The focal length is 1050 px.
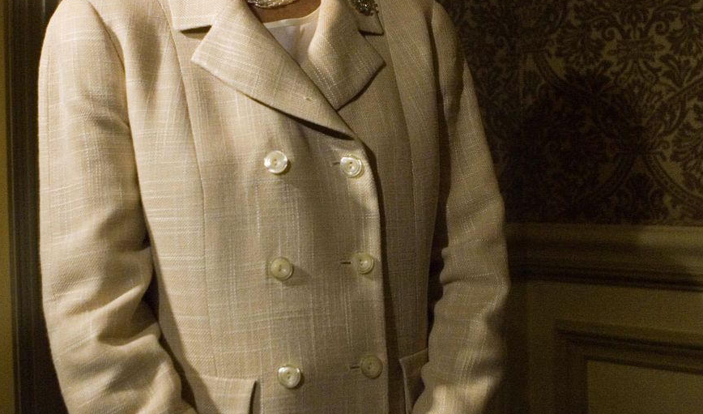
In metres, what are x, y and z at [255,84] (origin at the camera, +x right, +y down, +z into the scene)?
(-0.09, -0.11, 0.96)

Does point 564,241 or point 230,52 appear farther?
point 564,241

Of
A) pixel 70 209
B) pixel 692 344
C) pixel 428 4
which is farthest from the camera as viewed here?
pixel 692 344

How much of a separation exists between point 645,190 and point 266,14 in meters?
1.13

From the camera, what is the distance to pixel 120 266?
95 cm

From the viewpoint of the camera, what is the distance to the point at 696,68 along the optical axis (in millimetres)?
1883

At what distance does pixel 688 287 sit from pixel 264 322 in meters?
1.19

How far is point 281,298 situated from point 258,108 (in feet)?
0.57

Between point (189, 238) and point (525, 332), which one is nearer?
point (189, 238)

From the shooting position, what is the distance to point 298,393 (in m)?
0.95

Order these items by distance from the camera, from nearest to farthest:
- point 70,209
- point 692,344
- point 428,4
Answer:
point 70,209, point 428,4, point 692,344

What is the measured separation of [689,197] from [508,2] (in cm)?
58

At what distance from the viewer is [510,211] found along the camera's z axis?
2.22m

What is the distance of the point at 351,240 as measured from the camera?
3.25 ft

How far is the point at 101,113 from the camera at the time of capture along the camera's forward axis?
96 centimetres

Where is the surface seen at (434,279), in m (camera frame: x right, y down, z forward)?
(0.09, 0.08, 1.12)

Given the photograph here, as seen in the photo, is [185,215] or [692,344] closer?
[185,215]

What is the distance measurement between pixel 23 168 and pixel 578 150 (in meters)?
1.07

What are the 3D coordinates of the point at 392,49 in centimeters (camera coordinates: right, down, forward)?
(4, -16, 108)

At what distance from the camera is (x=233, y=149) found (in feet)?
3.17

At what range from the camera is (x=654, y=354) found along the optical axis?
77.5 inches

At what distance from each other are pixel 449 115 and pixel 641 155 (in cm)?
98

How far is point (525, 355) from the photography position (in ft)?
7.18
